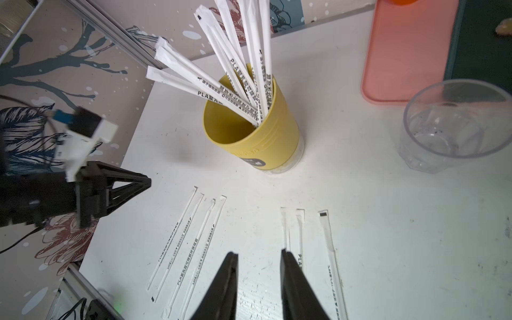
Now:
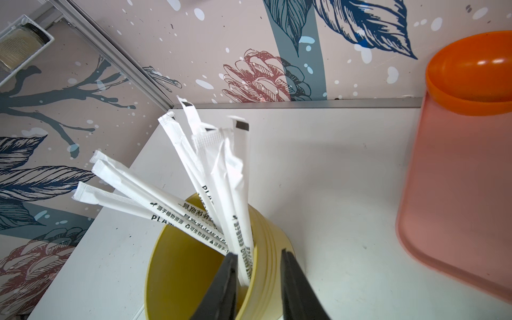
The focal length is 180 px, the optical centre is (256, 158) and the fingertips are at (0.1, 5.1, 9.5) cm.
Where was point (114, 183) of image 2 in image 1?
[172, 64]
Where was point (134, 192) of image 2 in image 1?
[185, 69]
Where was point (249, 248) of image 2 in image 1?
[270, 76]
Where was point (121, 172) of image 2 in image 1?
[175, 54]
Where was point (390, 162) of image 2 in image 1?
[355, 53]
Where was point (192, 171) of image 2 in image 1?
[223, 48]
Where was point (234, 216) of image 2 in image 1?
[260, 51]
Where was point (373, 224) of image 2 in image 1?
[346, 95]
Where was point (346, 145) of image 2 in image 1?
[323, 51]
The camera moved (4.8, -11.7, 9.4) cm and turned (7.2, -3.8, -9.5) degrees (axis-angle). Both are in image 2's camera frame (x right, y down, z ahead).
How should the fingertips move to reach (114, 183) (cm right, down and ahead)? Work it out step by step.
In image 1: (172, 64)
Lens distortion: small, but non-square pixels can throw off triangulation
Depth by eye ~ 15.5 cm
Right of the camera ~ -12.4 cm
Down from the camera ~ 2.1 cm
From the fingertips = (right, down, depth) - fingertips = (-12.4, 2.1, 15.5) - (0.1, 5.1, 9.5) = (-12.5, -3.0, 6.0) cm
If I closed now, would that point be between the fingertips? no
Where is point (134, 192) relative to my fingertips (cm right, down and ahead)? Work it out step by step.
In image 1: (185, 69)
Lens distortion: small, but non-square pixels can throw off triangulation
Depth by eye ~ 15.8 cm
Right of the camera ~ -10.8 cm
Down from the camera ~ 2.8 cm
From the fingertips = (right, down, depth) - fingertips = (-10.8, 2.8, 15.8) - (0.1, 5.1, 9.5) = (-10.9, -2.3, 6.3) cm
If I closed now, would that point be between the fingertips? no
